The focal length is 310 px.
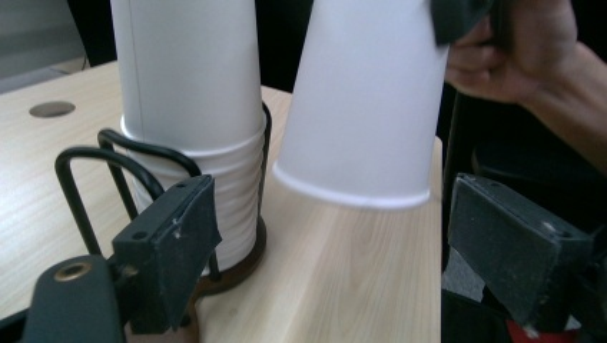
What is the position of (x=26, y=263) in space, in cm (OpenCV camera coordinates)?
(-21.3, 7.1, 23.6)

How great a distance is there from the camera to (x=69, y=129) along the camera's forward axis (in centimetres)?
38.5

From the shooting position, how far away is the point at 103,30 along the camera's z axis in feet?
3.710

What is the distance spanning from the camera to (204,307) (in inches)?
9.03

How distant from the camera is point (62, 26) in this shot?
4.877 ft

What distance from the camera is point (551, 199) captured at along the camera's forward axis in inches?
13.59

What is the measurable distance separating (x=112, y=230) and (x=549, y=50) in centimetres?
36.0

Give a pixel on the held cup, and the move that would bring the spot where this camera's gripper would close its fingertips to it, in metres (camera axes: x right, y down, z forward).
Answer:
(365, 107), offset (0.016, -0.034, 0.014)

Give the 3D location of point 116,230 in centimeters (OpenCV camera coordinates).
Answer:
(-16.6, 5.2, 27.3)

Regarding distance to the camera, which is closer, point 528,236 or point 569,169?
point 528,236

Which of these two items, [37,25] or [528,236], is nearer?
[528,236]

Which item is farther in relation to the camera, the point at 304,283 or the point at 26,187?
the point at 26,187

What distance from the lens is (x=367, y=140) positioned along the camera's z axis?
5.14 inches

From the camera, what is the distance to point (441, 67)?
0.135 m

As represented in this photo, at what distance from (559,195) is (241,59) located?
0.371 meters

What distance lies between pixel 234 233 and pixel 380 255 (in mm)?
146

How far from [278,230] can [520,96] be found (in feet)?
0.746

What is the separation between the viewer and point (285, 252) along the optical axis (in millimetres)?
280
